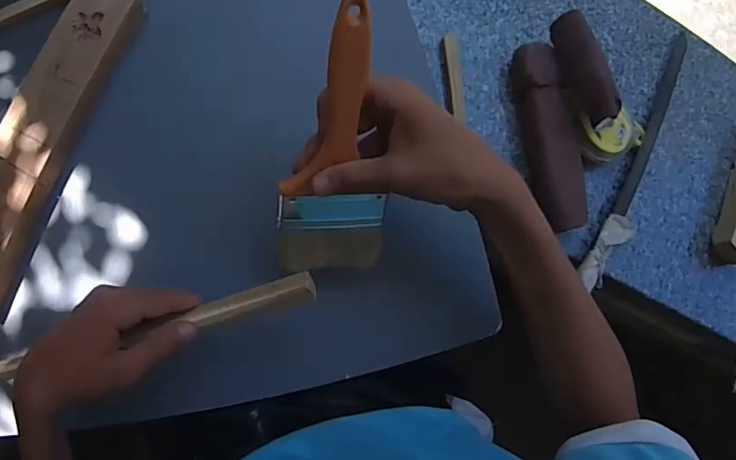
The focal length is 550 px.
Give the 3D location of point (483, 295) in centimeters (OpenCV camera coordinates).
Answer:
(9.0, 5.2, 41.9)

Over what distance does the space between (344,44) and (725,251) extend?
437 mm

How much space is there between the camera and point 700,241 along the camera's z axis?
482 mm

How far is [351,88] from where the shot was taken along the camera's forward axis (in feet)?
0.950

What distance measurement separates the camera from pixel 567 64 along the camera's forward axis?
16.92 inches

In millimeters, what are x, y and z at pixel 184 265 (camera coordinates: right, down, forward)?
(-156, 32, 449)

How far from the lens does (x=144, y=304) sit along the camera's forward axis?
1.007 ft

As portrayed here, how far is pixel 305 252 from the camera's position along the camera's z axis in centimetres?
35.8

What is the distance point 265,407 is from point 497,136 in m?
0.294

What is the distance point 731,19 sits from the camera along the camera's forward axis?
167.1 cm

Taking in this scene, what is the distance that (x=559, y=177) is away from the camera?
0.424 meters

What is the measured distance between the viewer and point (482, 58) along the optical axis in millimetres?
468

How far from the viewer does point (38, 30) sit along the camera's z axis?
1.299 ft

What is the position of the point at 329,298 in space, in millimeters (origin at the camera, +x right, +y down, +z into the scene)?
(-27, 50, 396)
